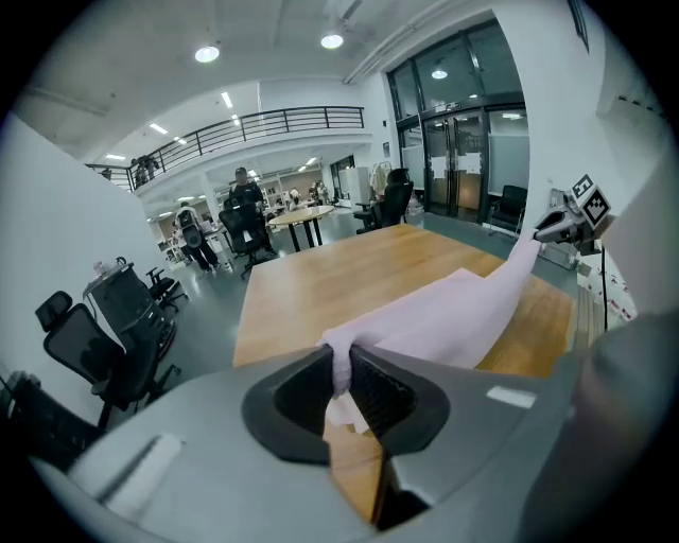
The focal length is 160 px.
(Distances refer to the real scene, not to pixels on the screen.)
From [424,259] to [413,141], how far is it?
16.394 feet

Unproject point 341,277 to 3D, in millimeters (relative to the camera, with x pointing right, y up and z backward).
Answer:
(14, -32, -591)

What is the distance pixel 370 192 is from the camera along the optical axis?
5537mm

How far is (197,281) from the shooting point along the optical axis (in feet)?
8.77

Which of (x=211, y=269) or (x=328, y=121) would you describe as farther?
(x=328, y=121)

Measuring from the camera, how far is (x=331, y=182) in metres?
6.16

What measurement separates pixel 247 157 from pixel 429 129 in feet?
16.04

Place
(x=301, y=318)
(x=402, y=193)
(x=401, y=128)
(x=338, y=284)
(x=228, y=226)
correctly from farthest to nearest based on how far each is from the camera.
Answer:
(x=401, y=128) > (x=228, y=226) > (x=402, y=193) > (x=338, y=284) > (x=301, y=318)

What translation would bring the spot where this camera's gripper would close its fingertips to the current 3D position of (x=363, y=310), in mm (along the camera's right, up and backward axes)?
(64, -61, -319)

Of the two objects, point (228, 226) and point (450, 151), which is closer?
point (228, 226)

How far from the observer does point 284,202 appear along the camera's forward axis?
186.22 inches

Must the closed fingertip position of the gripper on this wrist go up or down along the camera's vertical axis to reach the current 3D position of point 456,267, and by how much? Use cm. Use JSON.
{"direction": "up", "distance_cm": 5.6}

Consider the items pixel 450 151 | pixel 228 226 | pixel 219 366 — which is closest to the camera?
pixel 219 366

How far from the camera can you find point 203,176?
326.9 cm

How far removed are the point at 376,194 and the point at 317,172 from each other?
8.193 feet

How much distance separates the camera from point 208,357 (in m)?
1.16

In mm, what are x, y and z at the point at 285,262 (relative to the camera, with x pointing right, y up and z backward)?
(-260, 31, -792)

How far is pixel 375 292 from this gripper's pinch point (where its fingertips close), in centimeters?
39.1

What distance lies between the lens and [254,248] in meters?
2.31

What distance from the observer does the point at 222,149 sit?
3.15m

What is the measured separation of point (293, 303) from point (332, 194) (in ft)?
21.71

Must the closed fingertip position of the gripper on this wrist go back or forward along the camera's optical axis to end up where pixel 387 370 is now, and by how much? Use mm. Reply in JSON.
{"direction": "back", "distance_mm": 45}

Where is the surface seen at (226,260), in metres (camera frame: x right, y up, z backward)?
(-2.517, 0.188, -3.227)

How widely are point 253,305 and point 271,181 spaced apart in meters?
5.28

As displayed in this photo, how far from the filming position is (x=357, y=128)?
4250 millimetres

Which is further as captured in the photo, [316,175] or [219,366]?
[316,175]

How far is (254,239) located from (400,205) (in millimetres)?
2059
